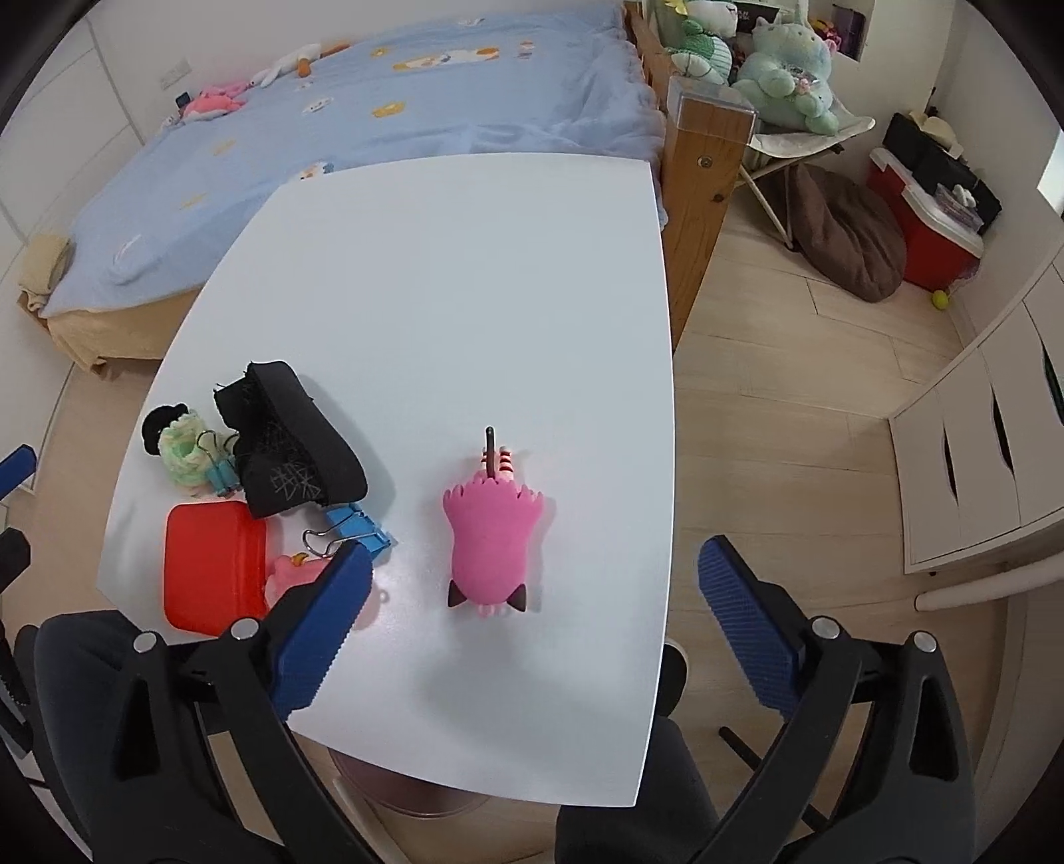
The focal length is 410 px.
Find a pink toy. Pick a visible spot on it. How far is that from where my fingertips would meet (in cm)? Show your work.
Where the fingertips would meet: at (535, 543), depth ≈ 12.9 cm
Pink toy: at (489, 532), depth ≈ 13.8 cm
Ahead = object depth - fingertip depth = 13.8 - 12.9 = 0.9 cm
Right of the fingertips ≈ -1.6 cm
Down from the fingertips ≈ -0.2 cm
Straight-line distance = √(ahead² + right² + down²) = √(0.9² + (-1.6)² + (-0.2)²) = 1.8 cm
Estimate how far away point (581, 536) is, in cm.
15.2
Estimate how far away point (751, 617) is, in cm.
7.4
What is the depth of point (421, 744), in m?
0.120
